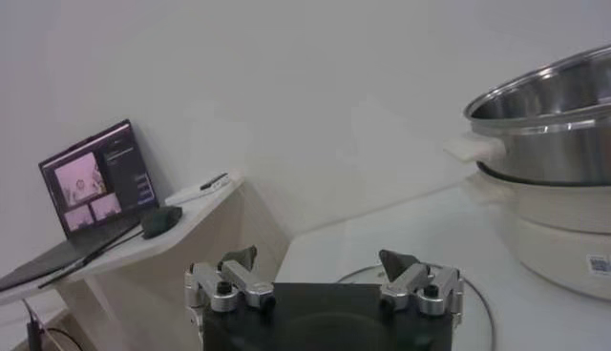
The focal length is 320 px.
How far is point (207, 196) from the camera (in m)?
0.735
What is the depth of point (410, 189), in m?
0.747
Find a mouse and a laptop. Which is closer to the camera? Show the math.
Mouse: pixel (159, 220), depth ~ 57.6 cm
Laptop: pixel (96, 178), depth ~ 88.7 cm
Comparison: 57.6 < 88.7
Closer to the camera: mouse
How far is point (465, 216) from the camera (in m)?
0.588
